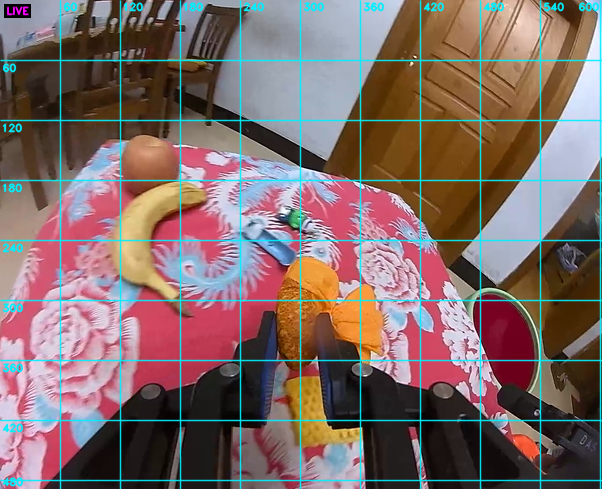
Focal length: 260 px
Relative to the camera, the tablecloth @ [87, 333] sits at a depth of 5.9 inches.
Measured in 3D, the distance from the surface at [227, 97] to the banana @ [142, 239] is 71.6 inches.
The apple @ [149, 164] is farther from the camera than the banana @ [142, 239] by 1.6 inches.
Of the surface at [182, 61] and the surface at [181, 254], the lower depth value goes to the surface at [181, 254].
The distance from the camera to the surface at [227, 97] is 64.3 inches.
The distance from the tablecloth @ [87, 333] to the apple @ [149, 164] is 7.2 inches.
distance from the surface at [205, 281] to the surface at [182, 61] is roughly 67.2 inches
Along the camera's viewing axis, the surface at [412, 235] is 16.7 inches out.
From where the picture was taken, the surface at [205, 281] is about 9.0 inches away.
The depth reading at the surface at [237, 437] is 5.7 inches.
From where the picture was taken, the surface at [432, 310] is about 12.2 inches away.
